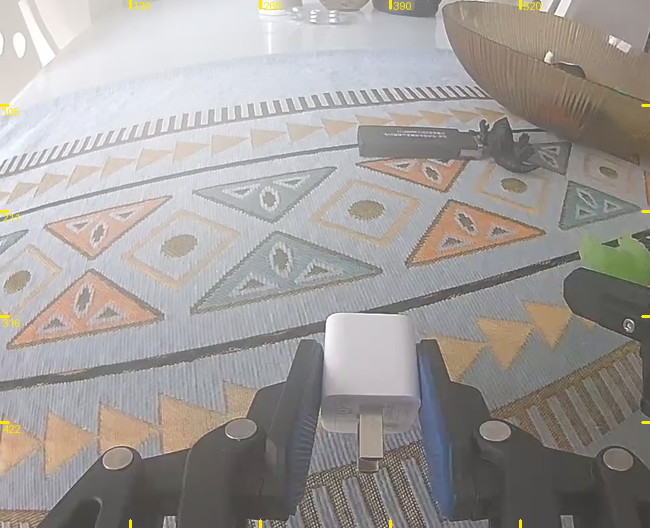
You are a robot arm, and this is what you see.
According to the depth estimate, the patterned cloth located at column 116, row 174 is 0.241 meters from the camera.
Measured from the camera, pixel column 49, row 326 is 0.160 meters away.
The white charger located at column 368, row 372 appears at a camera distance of 0.105 meters.
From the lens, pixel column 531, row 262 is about 0.188 meters away.
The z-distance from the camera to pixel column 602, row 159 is 0.265 meters.
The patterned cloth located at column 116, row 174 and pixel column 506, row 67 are 0.266 meters apart.
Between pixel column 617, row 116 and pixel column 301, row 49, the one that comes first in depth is pixel column 617, row 116.
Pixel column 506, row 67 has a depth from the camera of 0.230 meters.
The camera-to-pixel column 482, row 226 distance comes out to 0.207 meters.
